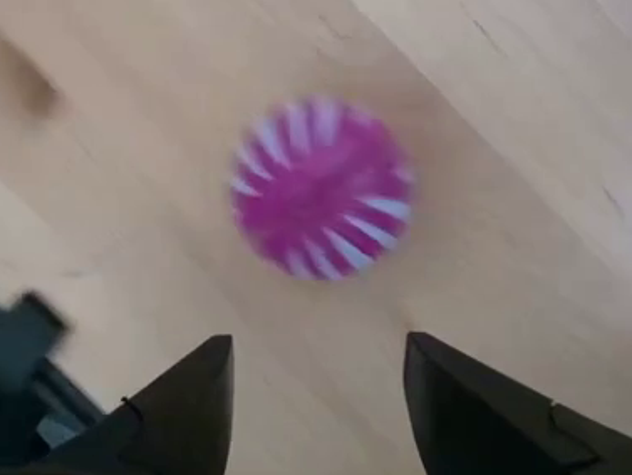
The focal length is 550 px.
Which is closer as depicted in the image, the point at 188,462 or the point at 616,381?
the point at 188,462

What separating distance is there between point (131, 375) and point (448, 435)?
17.2 centimetres

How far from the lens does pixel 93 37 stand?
195 mm

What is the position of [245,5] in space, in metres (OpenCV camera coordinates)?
(-0.024, -0.078, 0.186)

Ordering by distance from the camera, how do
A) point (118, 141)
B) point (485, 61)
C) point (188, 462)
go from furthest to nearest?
point (118, 141), point (485, 61), point (188, 462)

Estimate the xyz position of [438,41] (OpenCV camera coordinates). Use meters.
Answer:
(0.038, -0.062, 0.180)

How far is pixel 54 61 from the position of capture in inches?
7.84

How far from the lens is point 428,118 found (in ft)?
0.61

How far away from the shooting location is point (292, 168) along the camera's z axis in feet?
0.51

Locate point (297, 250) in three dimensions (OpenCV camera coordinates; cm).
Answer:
(-0.6, 0.4, 16.2)

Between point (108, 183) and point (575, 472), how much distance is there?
18.9 cm

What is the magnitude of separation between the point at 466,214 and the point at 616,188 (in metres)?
0.04

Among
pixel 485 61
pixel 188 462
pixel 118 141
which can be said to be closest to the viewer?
pixel 188 462

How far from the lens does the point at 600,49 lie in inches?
6.87

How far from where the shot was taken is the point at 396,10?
181 millimetres

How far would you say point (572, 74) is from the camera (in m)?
0.18

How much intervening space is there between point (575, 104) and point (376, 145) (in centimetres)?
6.7

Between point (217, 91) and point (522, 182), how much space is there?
10.8 cm

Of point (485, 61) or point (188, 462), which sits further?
point (485, 61)

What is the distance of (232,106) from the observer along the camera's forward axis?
0.19 m

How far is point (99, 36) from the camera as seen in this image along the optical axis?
0.640ft

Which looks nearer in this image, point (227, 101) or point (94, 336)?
point (227, 101)

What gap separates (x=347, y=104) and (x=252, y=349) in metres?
0.10
